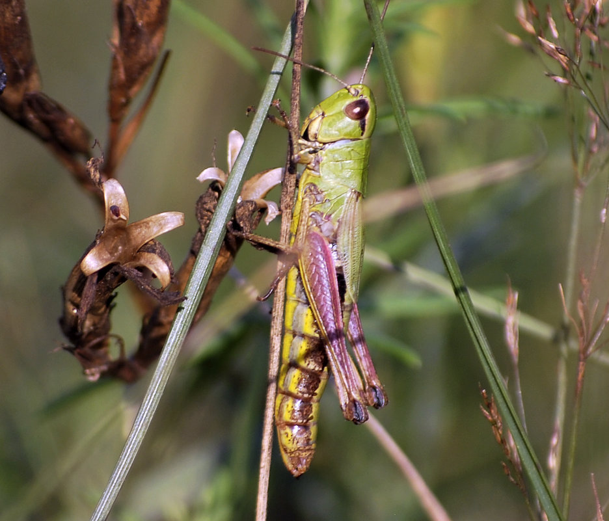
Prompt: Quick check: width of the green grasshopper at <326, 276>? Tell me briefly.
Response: 0.004 m, roughly.

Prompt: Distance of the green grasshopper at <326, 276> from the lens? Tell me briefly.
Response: I'd estimate 0.048 m.

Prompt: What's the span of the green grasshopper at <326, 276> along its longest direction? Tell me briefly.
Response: Around 0.022 m, longest side.

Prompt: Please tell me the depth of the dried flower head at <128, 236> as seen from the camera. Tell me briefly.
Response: The dried flower head at <128, 236> sits about 0.038 m away.

